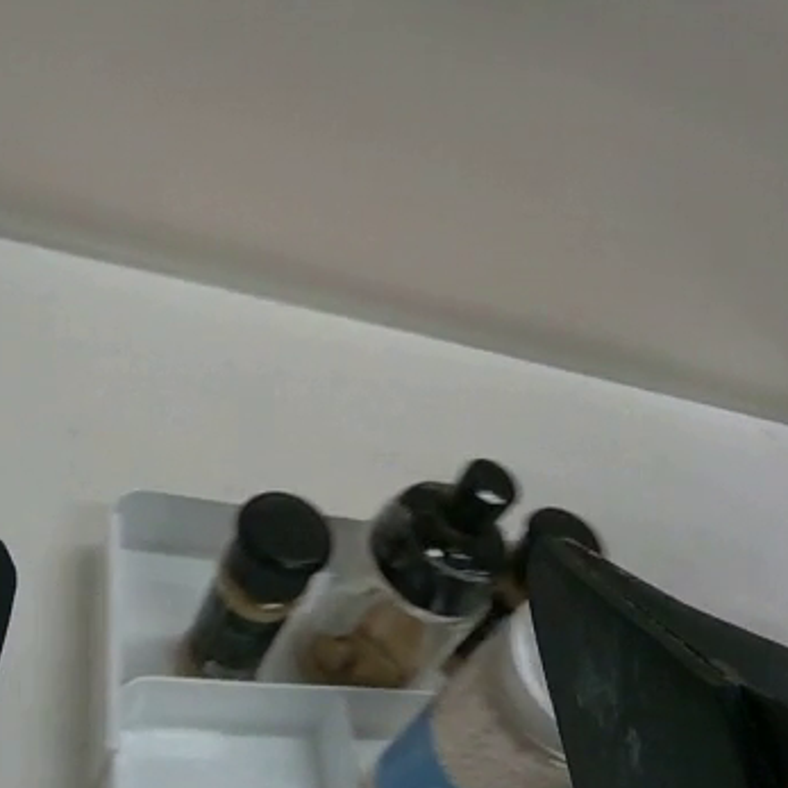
Depth-wise, along the approach, the blue-labelled pale bottle at [466, 780] lies in front of the fingers by 3 centimeters.
The side offset from the fingertips to the blue-labelled pale bottle at [466, 780] works out to 6 centimeters to the right.
The distance from the fingertips to the dark bottle at [262, 580] is 20 centimeters.
